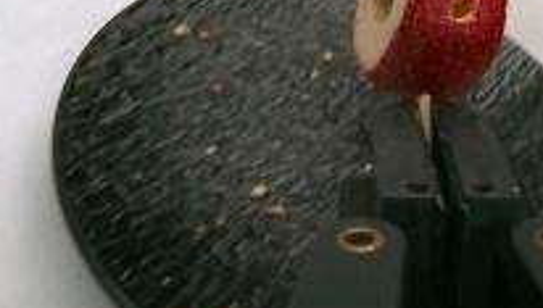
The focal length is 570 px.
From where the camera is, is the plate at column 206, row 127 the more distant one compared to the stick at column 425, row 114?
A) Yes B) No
A)
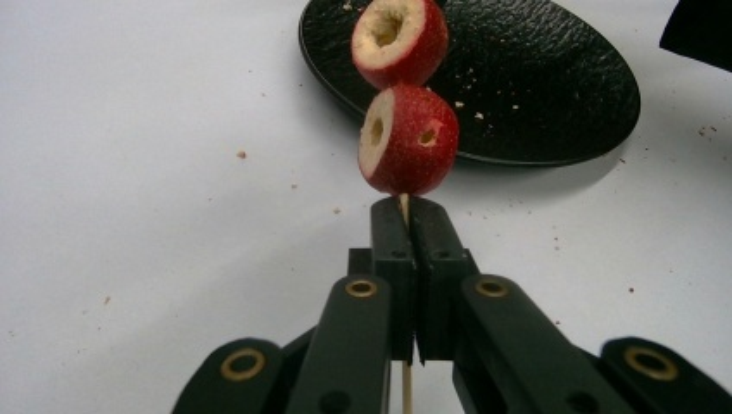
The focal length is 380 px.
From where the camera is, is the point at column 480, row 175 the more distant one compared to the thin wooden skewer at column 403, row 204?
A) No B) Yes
B)
